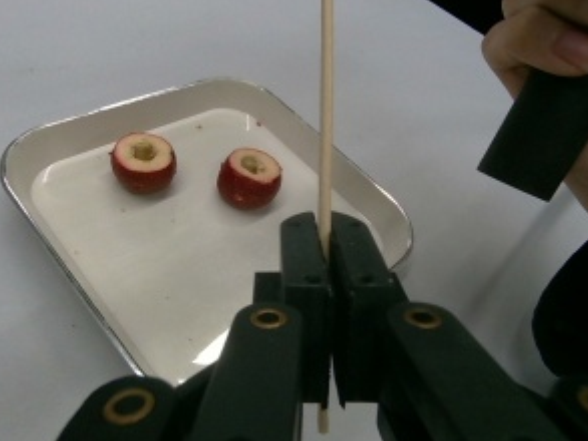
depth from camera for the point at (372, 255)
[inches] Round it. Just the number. 3
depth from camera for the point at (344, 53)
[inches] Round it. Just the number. 14
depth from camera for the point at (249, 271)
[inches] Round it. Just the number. 8
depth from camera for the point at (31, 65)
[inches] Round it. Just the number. 10
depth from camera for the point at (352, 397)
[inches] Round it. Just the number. 3
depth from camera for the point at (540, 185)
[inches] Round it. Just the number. 5
